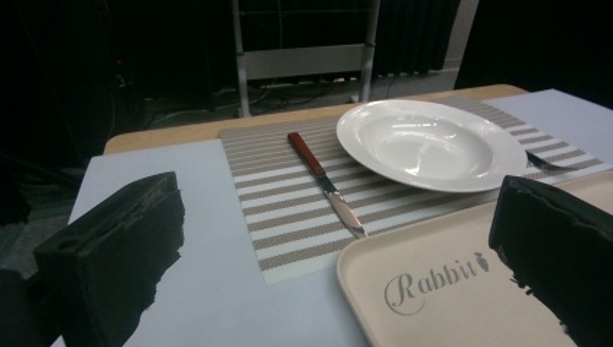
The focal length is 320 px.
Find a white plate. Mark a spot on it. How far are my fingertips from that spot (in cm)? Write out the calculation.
Where the fingertips would meet: pixel (333, 194), depth: about 11.4 cm
White plate: pixel (427, 143), depth: about 41.3 cm
Forward = object depth - fingertip depth = 41.3 - 11.4 = 29.9 cm
Right of the fingertips: about 14.9 cm
Down from the fingertips: about -4.7 cm
Distance = sqrt(forward^2 + right^2 + down^2) = sqrt(29.9^2 + 14.9^2 + (-4.7)^2) = 33.7 cm
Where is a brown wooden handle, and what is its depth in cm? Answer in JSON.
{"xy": [298, 145], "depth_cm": 39.8}
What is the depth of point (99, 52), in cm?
117.4
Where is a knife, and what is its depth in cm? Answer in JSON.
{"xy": [341, 207], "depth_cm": 31.4}
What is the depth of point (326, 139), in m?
0.43
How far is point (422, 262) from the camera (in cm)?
26.0
